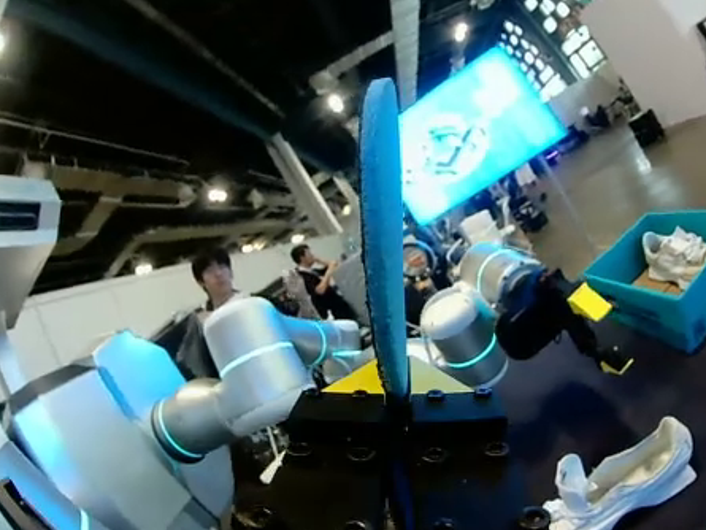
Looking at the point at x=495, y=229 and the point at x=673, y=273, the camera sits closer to the point at x=673, y=273.
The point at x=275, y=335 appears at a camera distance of 0.47 m.
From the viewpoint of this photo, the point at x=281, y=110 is 5.87 m away.
